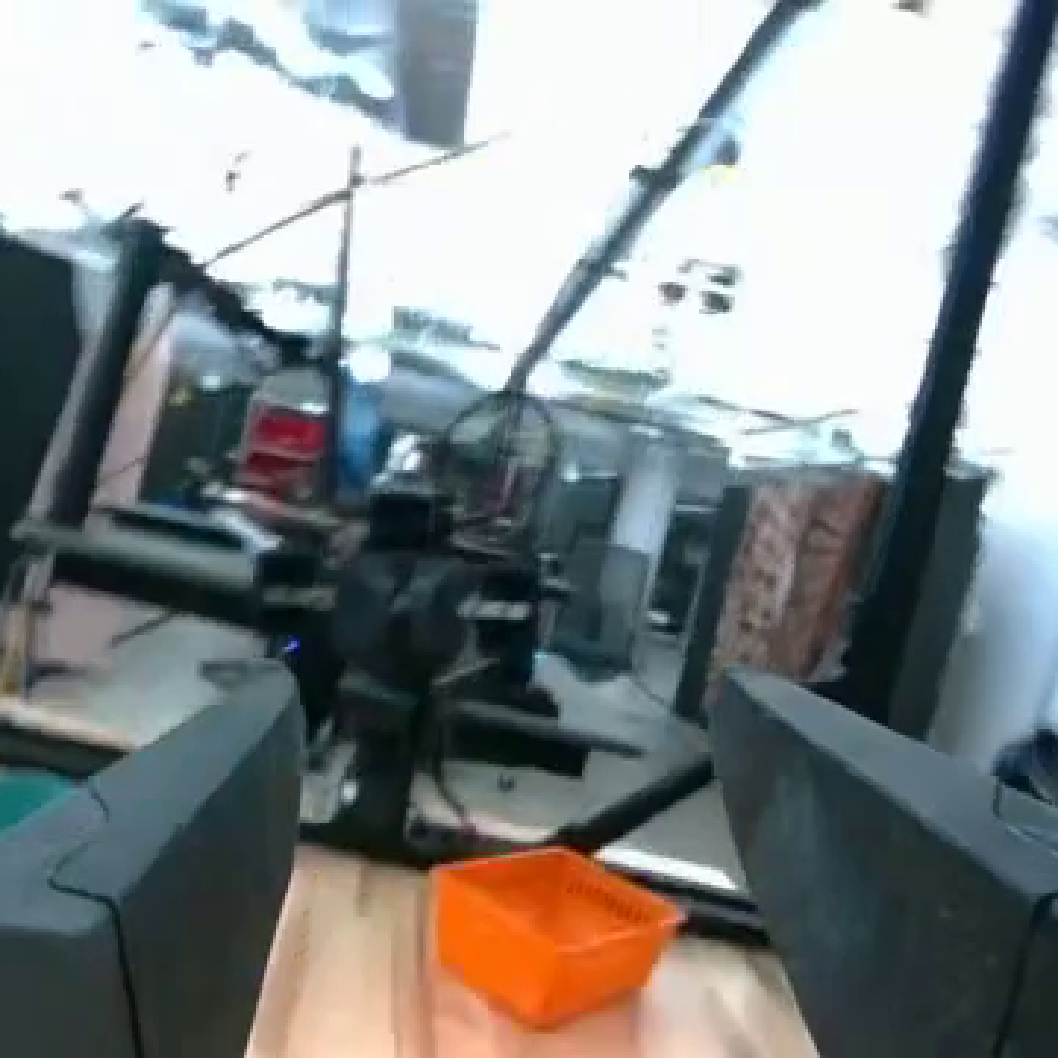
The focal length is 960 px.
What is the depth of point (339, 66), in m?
4.124
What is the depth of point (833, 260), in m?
4.348
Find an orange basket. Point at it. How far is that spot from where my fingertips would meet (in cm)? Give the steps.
Where the fingertips would meet: at (513, 704), depth ≈ 11.0 cm
Orange basket: at (512, 944), depth ≈ 57.0 cm
Ahead = object depth - fingertip depth = 57.0 - 11.0 = 46.0 cm
Right of the fingertips ≈ 4.2 cm
Down from the fingertips ≈ 22.5 cm
Straight-line distance = sqrt(ahead^2 + right^2 + down^2) = sqrt(46.0^2 + 4.2^2 + 22.5^2) = 51.4 cm
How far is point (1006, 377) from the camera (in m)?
4.065
